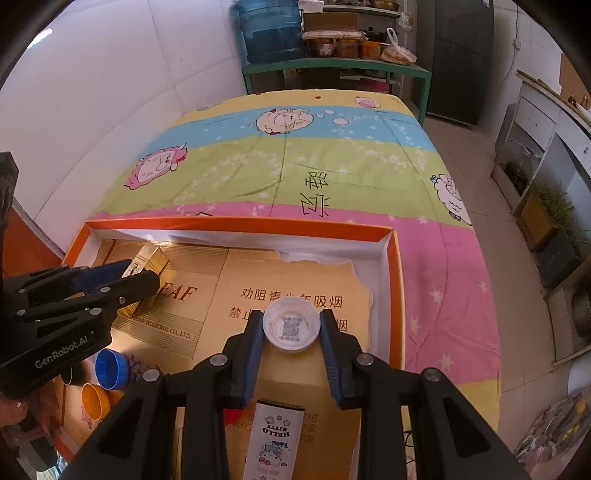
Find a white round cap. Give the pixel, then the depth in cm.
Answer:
(290, 325), 11.8 cm

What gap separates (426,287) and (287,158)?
18.6 centimetres

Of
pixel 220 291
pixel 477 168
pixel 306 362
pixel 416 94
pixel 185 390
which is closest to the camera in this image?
pixel 185 390

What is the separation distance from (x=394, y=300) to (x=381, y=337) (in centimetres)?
2.3

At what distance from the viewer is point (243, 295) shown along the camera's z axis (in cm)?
14.3

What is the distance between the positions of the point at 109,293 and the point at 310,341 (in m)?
0.118

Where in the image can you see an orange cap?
(95, 401)

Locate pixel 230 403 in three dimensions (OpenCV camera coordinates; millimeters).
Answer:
(-22, 51, 66)

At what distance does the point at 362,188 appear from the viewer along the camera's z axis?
0.628 feet

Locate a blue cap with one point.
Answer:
(109,370)

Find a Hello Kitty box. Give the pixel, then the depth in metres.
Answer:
(276, 440), 0.085 metres

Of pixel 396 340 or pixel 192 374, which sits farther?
pixel 396 340

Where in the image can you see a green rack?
[333, 62]

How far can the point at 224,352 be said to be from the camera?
0.084 metres

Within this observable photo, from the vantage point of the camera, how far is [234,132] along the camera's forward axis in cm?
28.6

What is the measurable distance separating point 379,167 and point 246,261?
16.2cm

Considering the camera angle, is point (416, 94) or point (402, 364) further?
point (416, 94)

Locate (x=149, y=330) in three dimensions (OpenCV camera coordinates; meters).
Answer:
(-0.102, 0.051, 0.132)

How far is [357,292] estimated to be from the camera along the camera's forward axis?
134 millimetres

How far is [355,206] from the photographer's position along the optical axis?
0.180 metres

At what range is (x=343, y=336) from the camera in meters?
0.098

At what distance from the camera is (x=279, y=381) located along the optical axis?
111mm
